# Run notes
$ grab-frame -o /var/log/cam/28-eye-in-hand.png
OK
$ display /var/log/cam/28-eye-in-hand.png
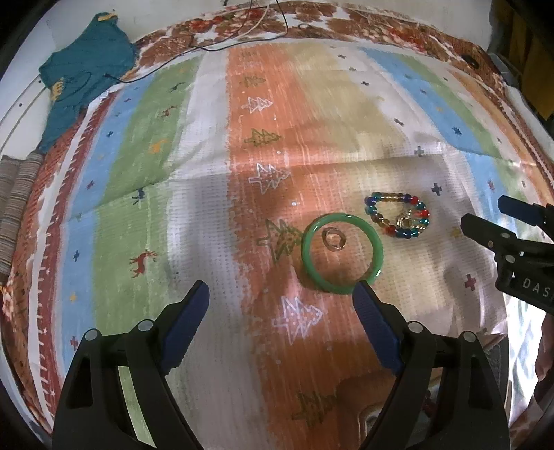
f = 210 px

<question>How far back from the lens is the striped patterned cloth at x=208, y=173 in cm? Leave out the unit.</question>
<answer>21.0</answer>
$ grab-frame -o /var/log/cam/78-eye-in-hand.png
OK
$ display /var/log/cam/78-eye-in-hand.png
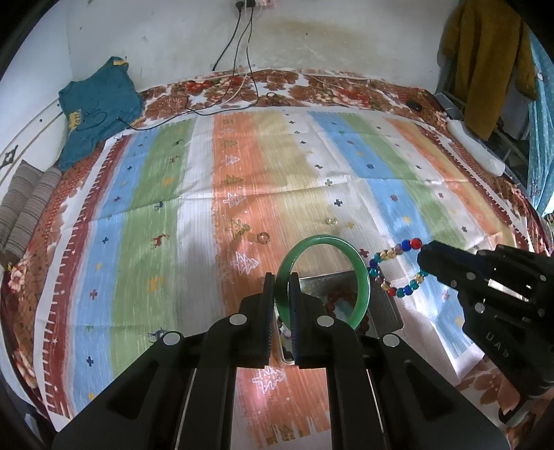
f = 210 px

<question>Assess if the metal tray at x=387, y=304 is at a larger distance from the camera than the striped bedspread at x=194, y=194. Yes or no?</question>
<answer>No</answer>
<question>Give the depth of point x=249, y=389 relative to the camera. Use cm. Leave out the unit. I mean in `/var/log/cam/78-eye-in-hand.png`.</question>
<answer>19.3</answer>
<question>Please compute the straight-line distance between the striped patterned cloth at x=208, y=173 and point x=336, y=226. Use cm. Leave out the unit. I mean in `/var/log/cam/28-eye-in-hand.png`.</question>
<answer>14.0</answer>
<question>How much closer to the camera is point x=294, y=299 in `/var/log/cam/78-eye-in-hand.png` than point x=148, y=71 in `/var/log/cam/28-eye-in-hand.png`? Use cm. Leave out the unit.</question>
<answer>26.7</answer>
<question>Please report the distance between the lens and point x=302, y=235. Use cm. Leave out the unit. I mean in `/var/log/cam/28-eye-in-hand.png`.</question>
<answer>18.5</answer>
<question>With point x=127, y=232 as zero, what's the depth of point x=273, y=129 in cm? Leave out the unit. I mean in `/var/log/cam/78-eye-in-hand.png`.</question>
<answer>23.7</answer>
